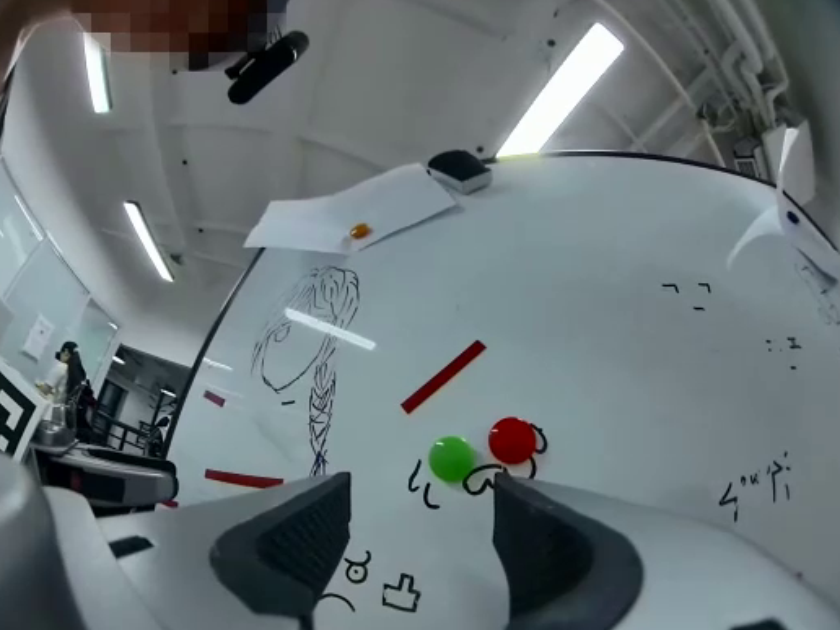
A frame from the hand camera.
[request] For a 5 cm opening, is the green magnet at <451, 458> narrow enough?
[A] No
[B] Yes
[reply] B
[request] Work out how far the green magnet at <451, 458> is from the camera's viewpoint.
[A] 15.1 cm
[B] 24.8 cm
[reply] A
